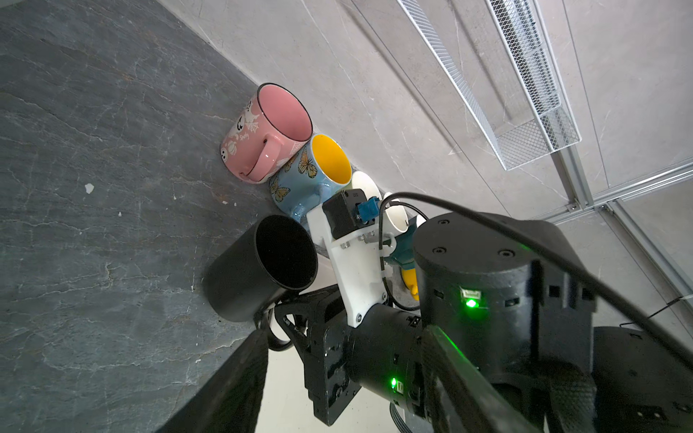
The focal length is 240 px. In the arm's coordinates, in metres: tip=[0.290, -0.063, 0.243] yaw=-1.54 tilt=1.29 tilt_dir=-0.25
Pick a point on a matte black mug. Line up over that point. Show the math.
Matte black mug: at (244, 285)
Where the gripper would land: (166, 394)
Error right in the image ≈ 0.016 m
Error up in the image ≈ 0.078 m
Image right, in the arm's axes = (cos(yaw), sin(yaw)) = (cos(-1.54), sin(-1.54)) = (0.031, -1.000)
Image up, in the arm's axes = (-sin(yaw), cos(yaw)) = (1.000, 0.031)
Move = error right · image right + error up · image up = 0.016 · (0.031, -1.000) + 0.078 · (1.000, 0.031) = (0.078, -0.014) m
New position = tip + move = (0.290, -0.063) + (0.078, -0.014) = (0.368, -0.077) m
Distance to move = √(0.078² + (-0.014)²) = 0.079 m
Lined up to begin with (within 0.02 m)? 0.079 ≥ 0.02, so no
